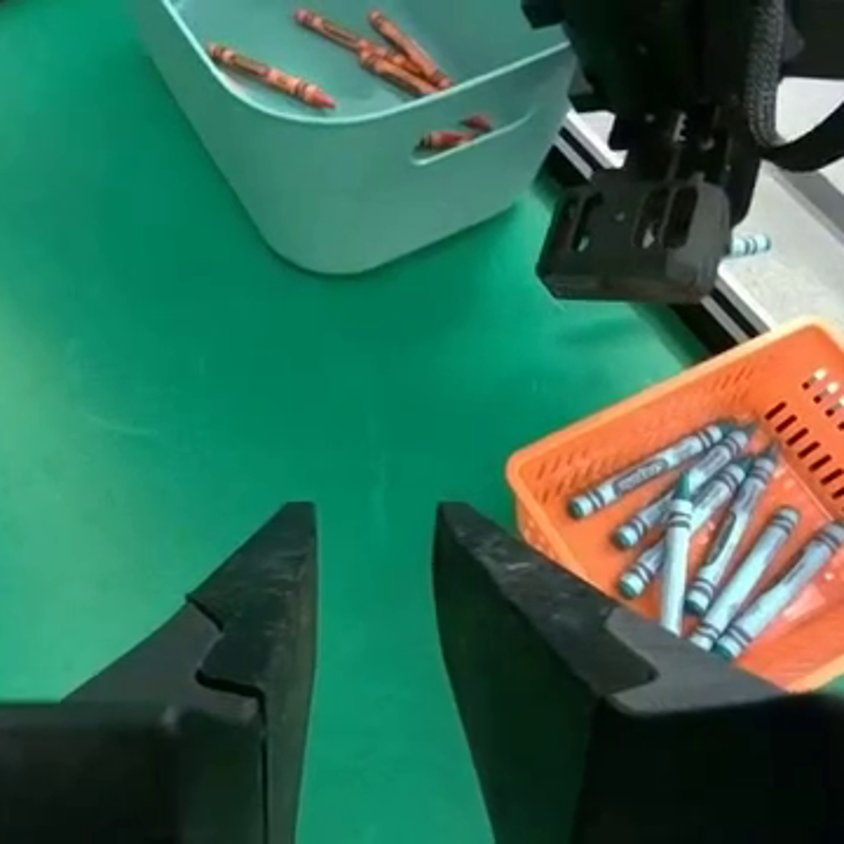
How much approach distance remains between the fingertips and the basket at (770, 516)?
Roughly 19.1 cm.
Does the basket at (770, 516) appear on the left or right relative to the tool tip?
Right.
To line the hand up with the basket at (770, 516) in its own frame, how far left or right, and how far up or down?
18.2 cm right / 9.7 cm down.
